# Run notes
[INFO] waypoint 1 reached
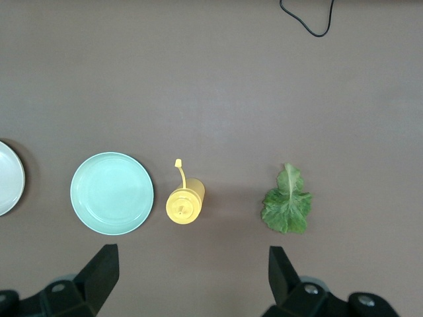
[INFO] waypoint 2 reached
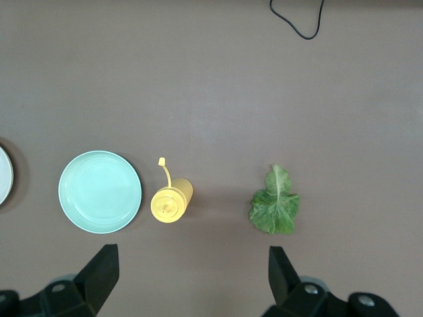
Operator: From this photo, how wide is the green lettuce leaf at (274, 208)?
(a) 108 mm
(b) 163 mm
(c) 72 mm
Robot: a
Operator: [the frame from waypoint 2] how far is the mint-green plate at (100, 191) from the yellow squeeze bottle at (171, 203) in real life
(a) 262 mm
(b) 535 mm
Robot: a
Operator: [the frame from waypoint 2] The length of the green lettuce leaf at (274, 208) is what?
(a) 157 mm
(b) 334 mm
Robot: a
